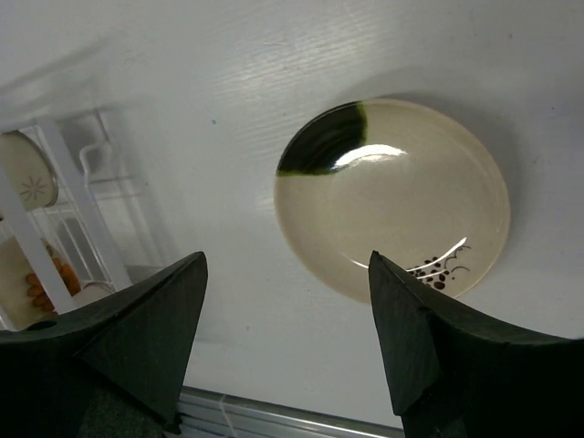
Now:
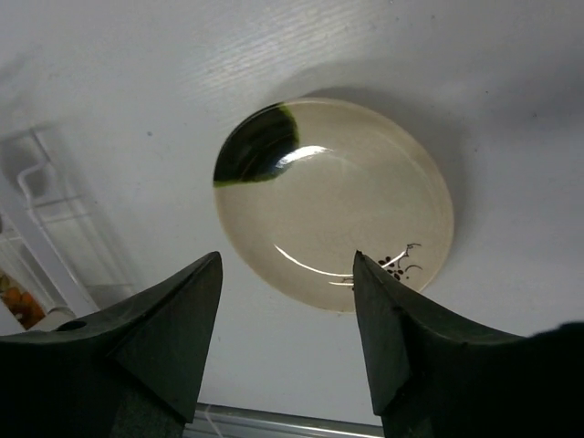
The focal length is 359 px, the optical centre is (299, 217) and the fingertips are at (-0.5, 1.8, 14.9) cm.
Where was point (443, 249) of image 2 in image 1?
[493, 252]
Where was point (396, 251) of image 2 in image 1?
[444, 252]
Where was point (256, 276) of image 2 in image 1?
[300, 267]
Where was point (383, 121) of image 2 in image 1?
[455, 125]
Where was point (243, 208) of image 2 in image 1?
[300, 199]
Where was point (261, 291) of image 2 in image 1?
[302, 283]
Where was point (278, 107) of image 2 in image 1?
[355, 105]
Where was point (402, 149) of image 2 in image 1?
[467, 152]
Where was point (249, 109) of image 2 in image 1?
[318, 107]
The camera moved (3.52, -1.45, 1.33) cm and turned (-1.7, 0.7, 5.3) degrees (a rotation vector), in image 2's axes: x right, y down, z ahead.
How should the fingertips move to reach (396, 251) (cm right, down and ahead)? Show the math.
Match in image 1: (444, 252)
Lens distortion: small
With the camera's turn undone = (444, 252) rotated by (1.7, -0.7, -5.3) degrees = (441, 228)
Parallax in x = 441 - 396 = 45 px
Pixels from centre = 441 - 299 = 142 px
Depth = (focal length · move right - pixels from centre · move ahead) / parallax = (359 · 3.52 - 142 · 1.33) / 45 = (1263.68 - 188.86) / 45 = 1074.82 / 45 = 23.9 cm
Right of the camera = (x - centre x) · depth / focal length = (396 - 299) · 23.9 / 359 = 6.5 cm
Down from the camera = (y - centre y) · depth / focal length = (251 - 217) · 23.9 / 359 = 2.3 cm
From the fingertips = (right, down, depth) - fingertips = (6.5, 2.3, 23.9) - (-0.5, 1.8, 14.9) = (7.0, 0.5, 9.0) cm
Between the fingers? no
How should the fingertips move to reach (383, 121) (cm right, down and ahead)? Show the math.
Match in image 1: (455, 125)
Lens distortion: small
With the camera's turn undone = (455, 125) rotated by (1.7, -0.7, -5.3) degrees = (441, 100)
Parallax in x = 441 - 383 = 58 px
Pixels from centre = 441 - 299 = 142 px
Depth = (focal length · move right - pixels from centre · move ahead) / parallax = (359 · 3.52 - 142 · 1.33) / 58 = (1263.68 - 188.86) / 58 = 1074.82 / 58 = 18.5 cm
Right of the camera = (x - centre x) · depth / focal length = (383 - 299) · 18.5 / 359 = 4.3 cm
Down from the camera = (y - centre y) · depth / focal length = (121 - 217) · 18.5 / 359 = -4.9 cm
From the fingertips = (right, down, depth) - fingertips = (4.3, -4.9, 18.5) - (-0.5, 1.8, 14.9) = (4.8, -6.7, 3.6) cm
Between the fingers? no
